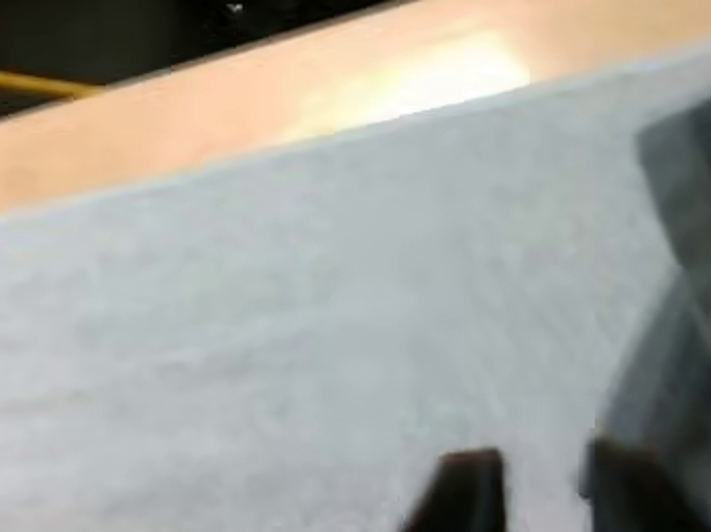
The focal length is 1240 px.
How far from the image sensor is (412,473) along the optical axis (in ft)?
1.15

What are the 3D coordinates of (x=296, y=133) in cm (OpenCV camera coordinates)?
(-2.0, -4.5, 42.7)

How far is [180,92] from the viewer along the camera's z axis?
472mm

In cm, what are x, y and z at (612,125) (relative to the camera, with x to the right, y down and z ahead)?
(7.5, -4.1, 35.8)

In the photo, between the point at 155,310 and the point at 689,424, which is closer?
the point at 689,424

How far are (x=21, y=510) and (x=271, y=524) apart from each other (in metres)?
0.10

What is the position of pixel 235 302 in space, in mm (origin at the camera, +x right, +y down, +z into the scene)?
(-39, 12, 412)

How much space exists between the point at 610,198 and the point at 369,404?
93mm

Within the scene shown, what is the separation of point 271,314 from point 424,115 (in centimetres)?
8.1

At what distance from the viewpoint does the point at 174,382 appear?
41.3 centimetres

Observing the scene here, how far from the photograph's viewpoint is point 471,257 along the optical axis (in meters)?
0.37

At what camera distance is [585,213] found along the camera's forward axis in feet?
1.16

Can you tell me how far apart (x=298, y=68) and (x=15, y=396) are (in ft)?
0.50

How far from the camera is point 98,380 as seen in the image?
1.417 ft

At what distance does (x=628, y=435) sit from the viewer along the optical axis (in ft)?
1.04

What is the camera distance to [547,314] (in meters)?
0.35

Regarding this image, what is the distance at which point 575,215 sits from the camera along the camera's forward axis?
0.35 metres

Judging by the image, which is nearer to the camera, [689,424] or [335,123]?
[689,424]

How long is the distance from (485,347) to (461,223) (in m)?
0.04

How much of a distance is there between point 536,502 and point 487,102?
0.424 ft
